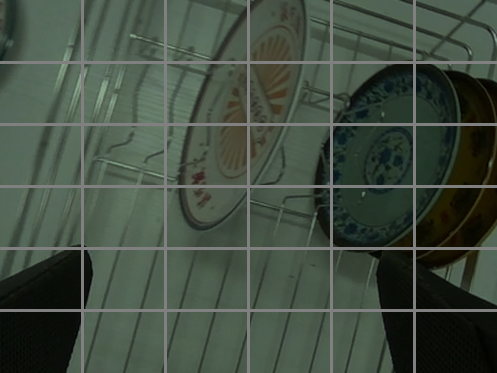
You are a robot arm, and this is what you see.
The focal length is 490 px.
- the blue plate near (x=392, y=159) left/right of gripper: right
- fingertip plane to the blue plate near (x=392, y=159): 7.1 inches
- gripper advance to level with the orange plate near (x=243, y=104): 7.8 inches
